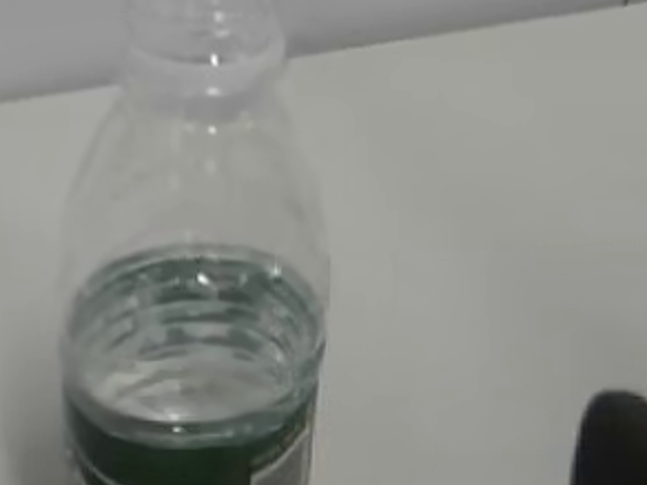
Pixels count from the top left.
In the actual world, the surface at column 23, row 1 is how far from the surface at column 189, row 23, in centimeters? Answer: distance from the surface at column 23, row 1 to the surface at column 189, row 23 is roughly 31 centimeters
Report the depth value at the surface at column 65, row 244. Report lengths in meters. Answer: The surface at column 65, row 244 sits 0.40 meters from the camera.
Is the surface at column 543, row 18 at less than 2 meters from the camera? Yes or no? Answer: Yes.
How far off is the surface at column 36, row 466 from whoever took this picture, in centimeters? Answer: The distance between the lens and the surface at column 36, row 466 is 31 centimeters.
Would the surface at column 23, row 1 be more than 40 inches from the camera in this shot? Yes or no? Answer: No.
